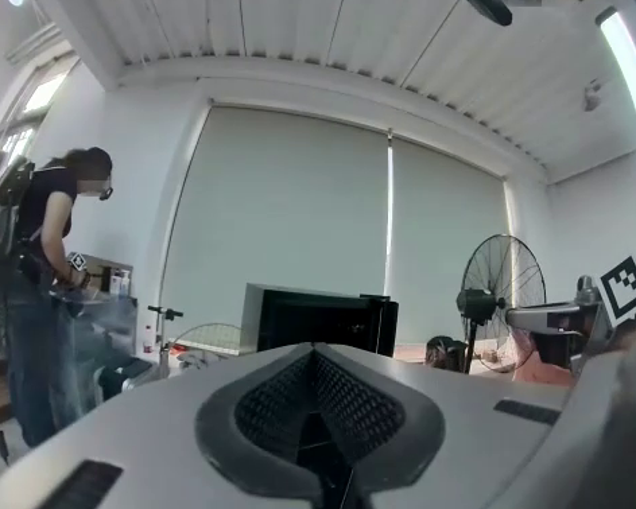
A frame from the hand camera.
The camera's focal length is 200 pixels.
Camera distance of the surface at (369, 178) (cm)? Write numbers in words.
Answer: one hundred seventy-three centimetres
Give me the depth of the surface at (342, 217). In cm, please. Write numbers in words.
Answer: one hundred sixty-four centimetres
How far does the surface at (311, 287) lie from the point of view of this shot (cm)? Write numbers in words.
Answer: one hundred fifty-four centimetres
Tell me if the surface at (377, 156) is beyond 100 centimetres from the camera. Reply YES or NO.
Answer: YES
What's the distance to the surface at (214, 96) from the camera position (cm)? Write numbers in words.
Answer: one hundred forty-six centimetres
Tell me the distance from the viewpoint to the surface at (406, 104). In cm, please. Write numbers in words.
Answer: one hundred fifty-seven centimetres
